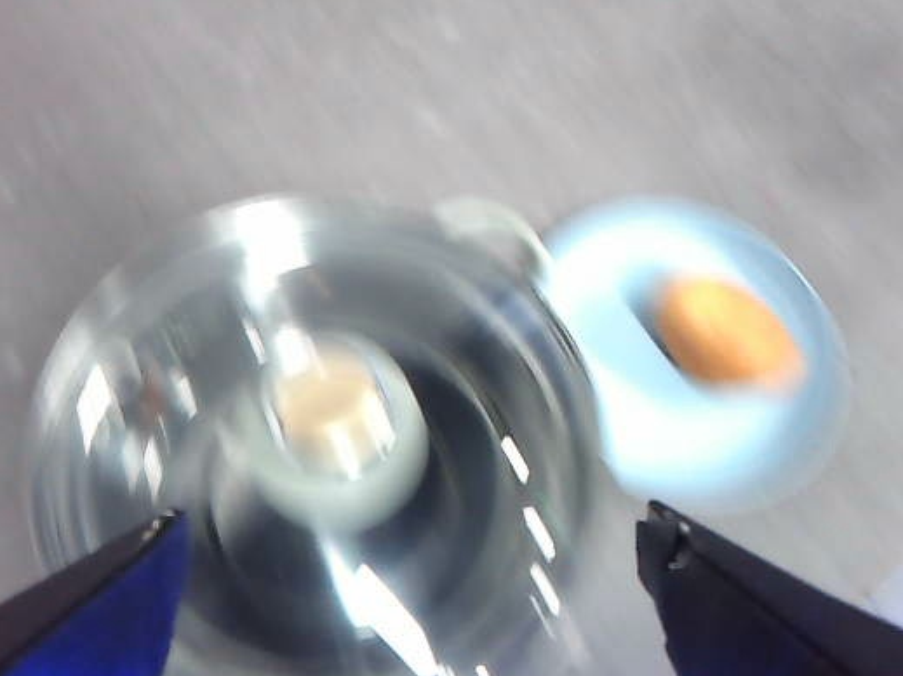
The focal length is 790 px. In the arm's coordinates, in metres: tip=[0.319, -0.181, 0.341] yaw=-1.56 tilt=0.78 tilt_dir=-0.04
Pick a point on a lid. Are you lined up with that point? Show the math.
Lid: at (315, 473)
Where the gripper would land, going straight down: (394, 669)
Error right in the image ~ -0.031 m
Error up in the image ~ 0.057 m
Image right, in the arm's axes = (cos(yaw), sin(yaw)) = (cos(-1.56), sin(-1.56)) = (0.011, -1.000)
Image up, in the arm's axes = (-sin(yaw), cos(yaw)) = (1.000, 0.011)
Move = error right * image right + error up * image up = -0.031 * (0.011, -1.000) + 0.057 * (1.000, 0.011) = (0.057, 0.032) m
Target = tip + move = (0.319, -0.181) + (0.057, 0.032) = (0.376, -0.149) m
Length of the move = sqrt(0.057**2 + 0.032**2) = 0.065 m
Lined up (within 0.02 m)? 0.065 >= 0.02, so no
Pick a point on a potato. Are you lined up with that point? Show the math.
Potato: at (731, 329)
Where the gripper would land, going straight down: (394, 669)
Error right in the image ~ 0.196 m
Error up in the image ~ 0.182 m
Image right, in the arm's axes = (cos(yaw), sin(yaw)) = (cos(-1.56), sin(-1.56)) = (0.011, -1.000)
Image up, in the arm's axes = (-sin(yaw), cos(yaw)) = (1.000, 0.011)
Move = error right * image right + error up * image up = 0.196 * (0.011, -1.000) + 0.182 * (1.000, 0.011) = (0.184, -0.194) m
Target = tip + move = (0.319, -0.181) + (0.184, -0.194) = (0.503, -0.375) m
Length of the move = sqrt(0.184**2 + (-0.194)**2) = 0.267 m
Lined up (within 0.02 m)? 0.267 >= 0.02, so no
